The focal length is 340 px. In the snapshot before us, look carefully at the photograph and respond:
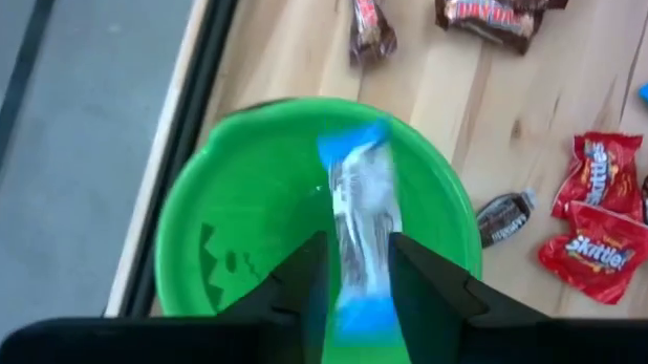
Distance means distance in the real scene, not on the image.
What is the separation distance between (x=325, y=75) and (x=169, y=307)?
0.747ft

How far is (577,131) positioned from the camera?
0.956ft

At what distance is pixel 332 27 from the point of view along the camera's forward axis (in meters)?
0.31

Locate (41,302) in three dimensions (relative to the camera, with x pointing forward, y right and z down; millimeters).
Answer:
(1198, -1000, 427)

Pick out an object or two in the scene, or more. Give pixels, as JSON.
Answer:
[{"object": "light-blue-and-white bar", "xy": [360, 219]}]

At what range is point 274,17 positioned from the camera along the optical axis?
1.044 feet

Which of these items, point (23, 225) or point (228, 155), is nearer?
point (228, 155)

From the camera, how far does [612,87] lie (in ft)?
0.95

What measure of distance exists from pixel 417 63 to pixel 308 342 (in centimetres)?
29.1

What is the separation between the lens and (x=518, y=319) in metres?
0.06

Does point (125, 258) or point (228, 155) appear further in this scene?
point (125, 258)

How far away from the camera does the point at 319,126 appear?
19.1 centimetres

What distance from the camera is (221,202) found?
21.4cm

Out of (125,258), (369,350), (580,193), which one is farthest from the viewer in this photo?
(125,258)

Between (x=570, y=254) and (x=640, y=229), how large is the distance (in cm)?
6.0

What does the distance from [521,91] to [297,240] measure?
9.35 inches

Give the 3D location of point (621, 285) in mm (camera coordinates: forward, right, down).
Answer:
(276, 248, 87)

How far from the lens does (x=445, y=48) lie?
304mm
